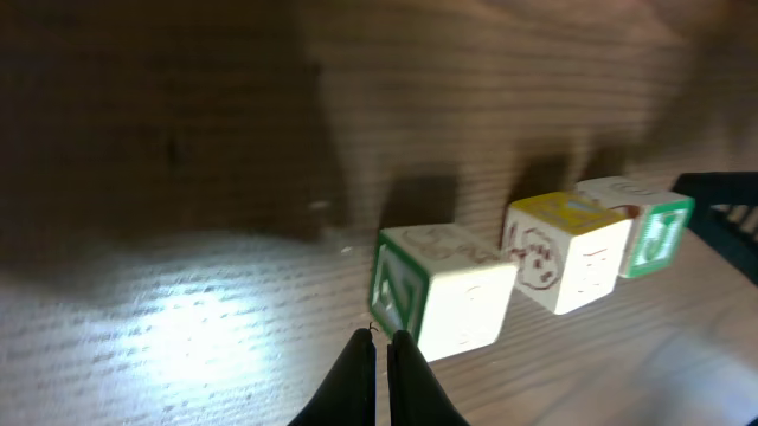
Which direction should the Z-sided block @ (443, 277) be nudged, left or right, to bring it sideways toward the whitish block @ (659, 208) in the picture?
right
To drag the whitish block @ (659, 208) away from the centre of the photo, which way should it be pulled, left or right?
right
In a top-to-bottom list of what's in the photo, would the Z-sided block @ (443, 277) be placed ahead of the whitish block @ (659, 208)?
no
